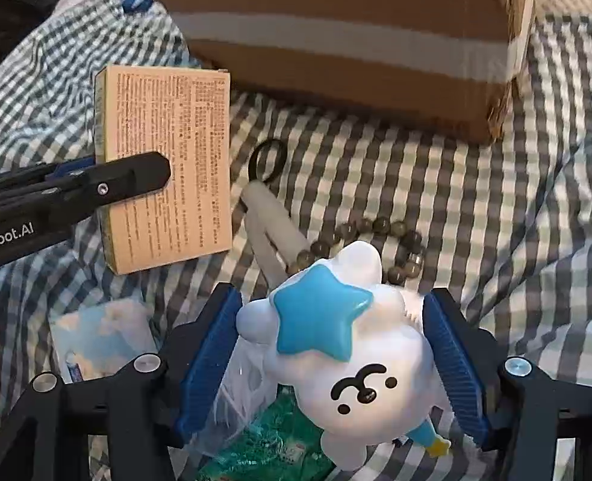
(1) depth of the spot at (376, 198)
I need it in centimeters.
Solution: 22.9 centimeters
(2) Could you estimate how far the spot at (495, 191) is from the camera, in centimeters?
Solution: 20.4 centimeters
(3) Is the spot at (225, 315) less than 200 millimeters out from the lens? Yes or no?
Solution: yes
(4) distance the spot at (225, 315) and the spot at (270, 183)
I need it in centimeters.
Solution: 16.2 centimeters
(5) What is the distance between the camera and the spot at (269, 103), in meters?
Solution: 0.283 meters
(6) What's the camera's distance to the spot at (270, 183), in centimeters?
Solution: 25.8 centimeters
